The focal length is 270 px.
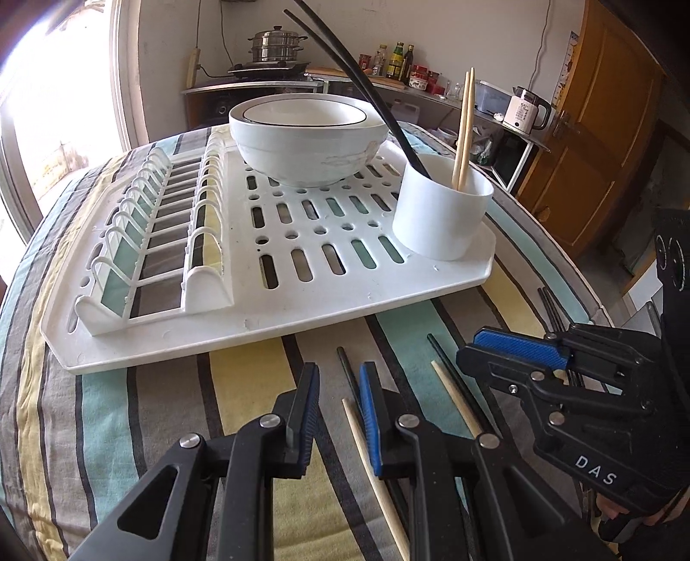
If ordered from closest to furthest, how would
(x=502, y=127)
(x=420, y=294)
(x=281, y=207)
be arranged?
(x=420, y=294), (x=281, y=207), (x=502, y=127)

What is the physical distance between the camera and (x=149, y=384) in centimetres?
11.7

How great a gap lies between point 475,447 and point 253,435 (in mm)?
68

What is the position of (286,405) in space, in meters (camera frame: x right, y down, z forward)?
(-0.020, 0.038, 0.090)

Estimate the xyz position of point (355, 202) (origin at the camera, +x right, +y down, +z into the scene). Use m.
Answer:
(0.012, -0.093, 0.235)

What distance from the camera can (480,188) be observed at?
17.2 centimetres

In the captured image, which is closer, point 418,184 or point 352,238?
point 418,184

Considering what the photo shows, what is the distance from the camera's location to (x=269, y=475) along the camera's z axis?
0.062 meters

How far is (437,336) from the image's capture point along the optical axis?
0.164m

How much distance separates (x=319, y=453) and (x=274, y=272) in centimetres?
11.5

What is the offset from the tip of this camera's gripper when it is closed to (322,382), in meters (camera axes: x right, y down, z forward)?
(-0.010, 0.008, 0.007)

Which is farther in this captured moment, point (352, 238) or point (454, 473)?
point (352, 238)

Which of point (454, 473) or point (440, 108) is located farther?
point (440, 108)

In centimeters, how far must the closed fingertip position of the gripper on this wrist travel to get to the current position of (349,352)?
2.1

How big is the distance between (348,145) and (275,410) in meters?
0.188

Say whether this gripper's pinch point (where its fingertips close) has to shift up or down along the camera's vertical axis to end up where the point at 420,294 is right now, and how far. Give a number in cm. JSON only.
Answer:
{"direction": "up", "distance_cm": 3.9}

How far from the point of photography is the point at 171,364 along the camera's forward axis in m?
0.128

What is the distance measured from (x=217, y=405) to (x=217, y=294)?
0.060 meters

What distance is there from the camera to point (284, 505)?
0.096 meters

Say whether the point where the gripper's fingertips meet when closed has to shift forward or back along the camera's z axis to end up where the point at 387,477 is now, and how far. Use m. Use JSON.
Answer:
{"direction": "back", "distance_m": 0.066}

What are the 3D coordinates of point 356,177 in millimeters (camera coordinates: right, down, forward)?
(16, -136, 268)

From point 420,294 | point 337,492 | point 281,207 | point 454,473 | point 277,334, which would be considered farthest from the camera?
point 281,207

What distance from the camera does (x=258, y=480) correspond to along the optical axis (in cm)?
5.3

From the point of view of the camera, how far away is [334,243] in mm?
193

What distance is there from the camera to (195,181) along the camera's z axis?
0.764 feet

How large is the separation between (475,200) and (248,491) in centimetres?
18.3

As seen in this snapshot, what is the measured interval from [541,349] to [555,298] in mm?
153
